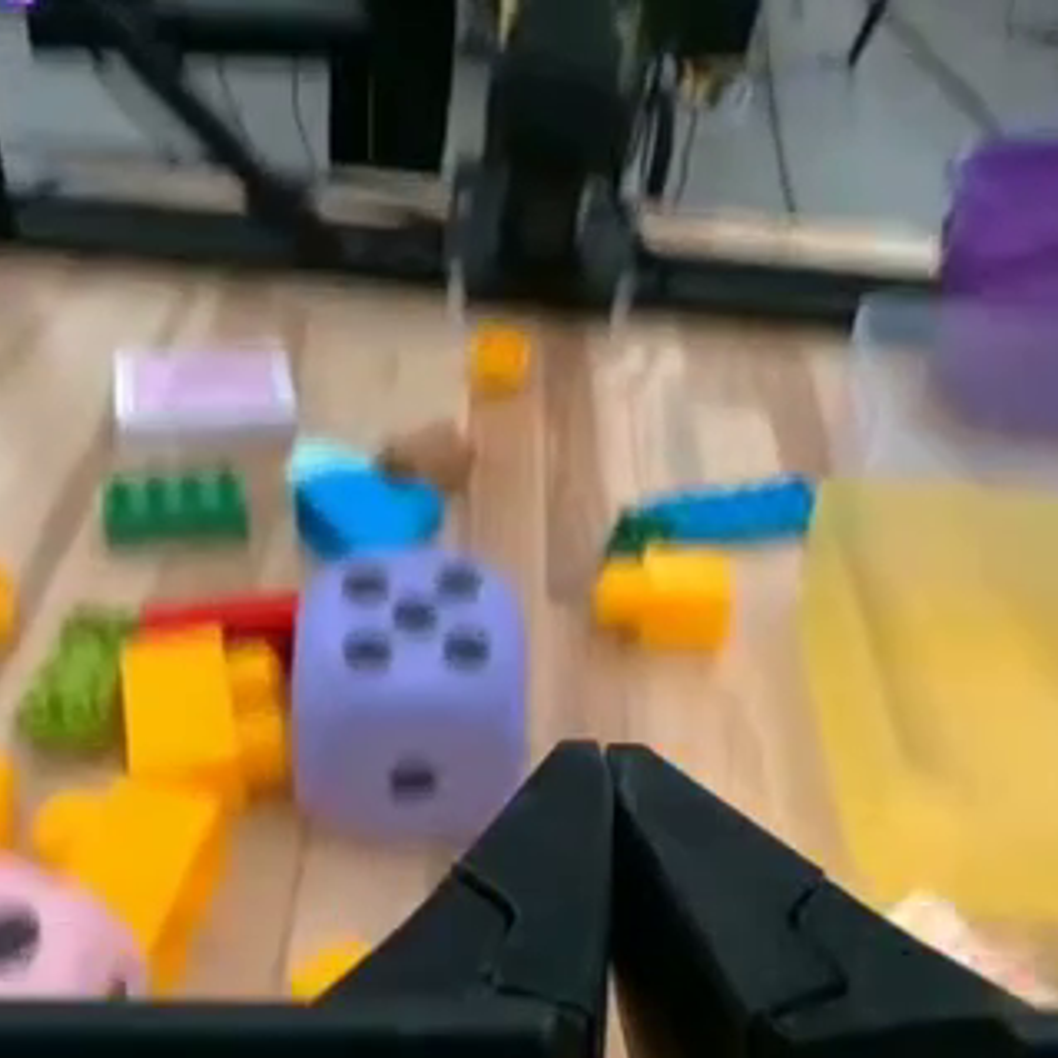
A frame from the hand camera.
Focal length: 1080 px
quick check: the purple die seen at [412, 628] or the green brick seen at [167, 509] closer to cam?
The purple die

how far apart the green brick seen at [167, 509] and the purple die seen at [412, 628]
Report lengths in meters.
0.172 metres

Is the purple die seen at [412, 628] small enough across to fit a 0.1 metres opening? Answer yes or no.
Yes

